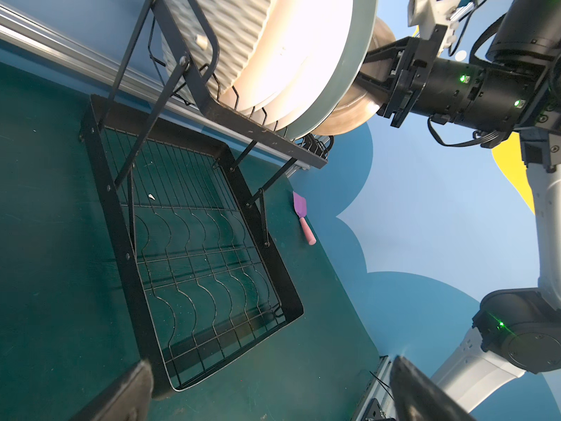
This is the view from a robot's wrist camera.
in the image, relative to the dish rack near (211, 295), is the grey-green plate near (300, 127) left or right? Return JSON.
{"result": "right"}
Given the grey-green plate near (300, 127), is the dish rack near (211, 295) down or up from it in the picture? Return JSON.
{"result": "down"}
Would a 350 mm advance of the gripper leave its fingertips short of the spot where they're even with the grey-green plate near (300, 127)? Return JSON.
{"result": false}
